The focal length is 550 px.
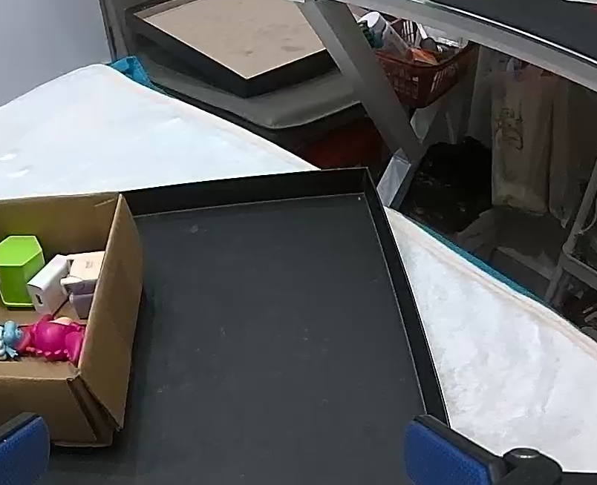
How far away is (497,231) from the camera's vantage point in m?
0.983

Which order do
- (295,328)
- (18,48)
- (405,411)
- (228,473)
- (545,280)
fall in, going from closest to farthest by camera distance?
(228,473) → (405,411) → (295,328) → (545,280) → (18,48)

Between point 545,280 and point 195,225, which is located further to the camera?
point 545,280

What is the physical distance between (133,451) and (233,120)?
54.2 centimetres

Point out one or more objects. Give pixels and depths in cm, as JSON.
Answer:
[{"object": "box", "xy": [1, 383], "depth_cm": 30.8}, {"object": "cluttered desk", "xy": [581, 12], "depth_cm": 46.3}]

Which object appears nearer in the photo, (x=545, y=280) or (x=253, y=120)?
(x=253, y=120)

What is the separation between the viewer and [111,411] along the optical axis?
0.351 m

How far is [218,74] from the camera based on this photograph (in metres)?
0.819

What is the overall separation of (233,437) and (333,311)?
14.6cm

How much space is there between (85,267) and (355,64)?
1.376 feet

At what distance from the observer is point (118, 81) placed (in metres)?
0.827

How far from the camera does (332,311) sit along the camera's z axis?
47.8 centimetres

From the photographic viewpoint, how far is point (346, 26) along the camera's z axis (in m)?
0.621

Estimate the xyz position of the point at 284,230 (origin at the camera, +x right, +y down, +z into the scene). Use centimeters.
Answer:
(-1.4, -1.2, 55.1)

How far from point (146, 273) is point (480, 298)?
31.1cm

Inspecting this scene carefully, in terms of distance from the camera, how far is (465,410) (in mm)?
399

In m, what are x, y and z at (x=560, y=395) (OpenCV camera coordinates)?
(0.214, 0.117, 0.398)

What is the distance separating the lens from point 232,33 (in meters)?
0.937
